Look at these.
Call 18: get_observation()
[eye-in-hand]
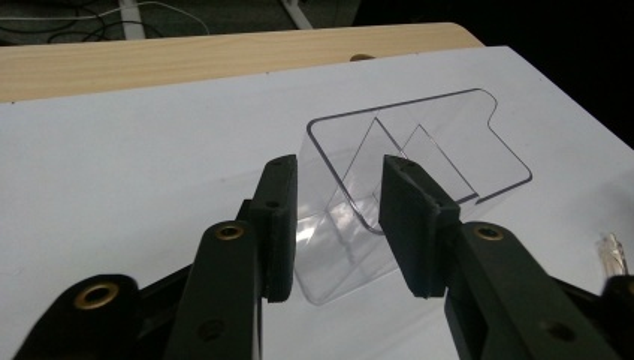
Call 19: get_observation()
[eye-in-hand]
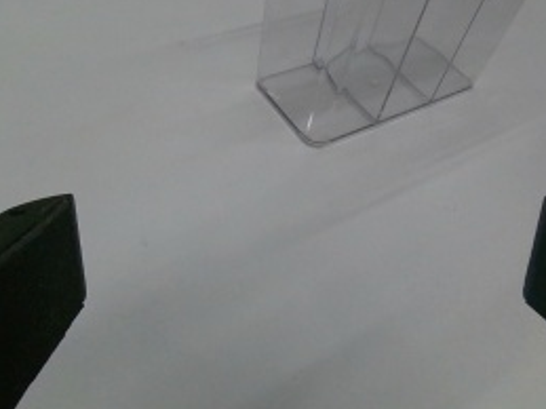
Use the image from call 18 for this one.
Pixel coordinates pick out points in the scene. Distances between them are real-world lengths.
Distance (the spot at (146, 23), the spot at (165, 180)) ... 137 cm
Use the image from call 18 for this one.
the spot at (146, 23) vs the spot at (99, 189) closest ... the spot at (99, 189)
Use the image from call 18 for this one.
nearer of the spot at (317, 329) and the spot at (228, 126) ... the spot at (317, 329)
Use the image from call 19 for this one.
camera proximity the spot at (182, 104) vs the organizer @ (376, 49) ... the organizer @ (376, 49)
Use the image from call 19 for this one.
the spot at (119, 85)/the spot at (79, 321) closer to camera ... the spot at (79, 321)
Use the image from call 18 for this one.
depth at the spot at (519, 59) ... 47 cm
